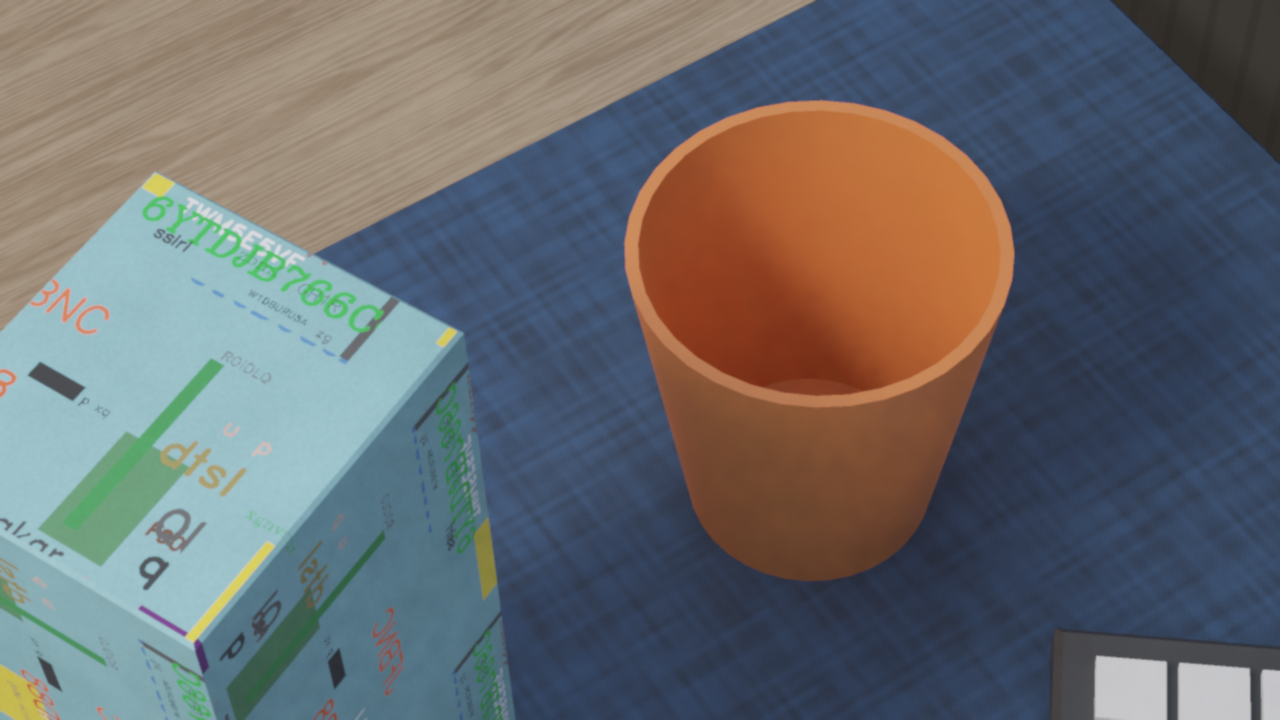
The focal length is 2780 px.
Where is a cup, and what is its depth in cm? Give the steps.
Location: (816, 306)
Edge pixels: (711, 537), (875, 108)
Apparent size = √((875 - 711)² + (537 - 108)²) = 459 px
Actual size ≈ 11.4 cm
Distance from the camera = focal length × actual size / apparent size = 2780 × 11.4 / 459 = 69.0 cm
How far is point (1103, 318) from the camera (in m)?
0.721
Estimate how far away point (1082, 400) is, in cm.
70.6
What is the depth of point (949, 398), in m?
0.616
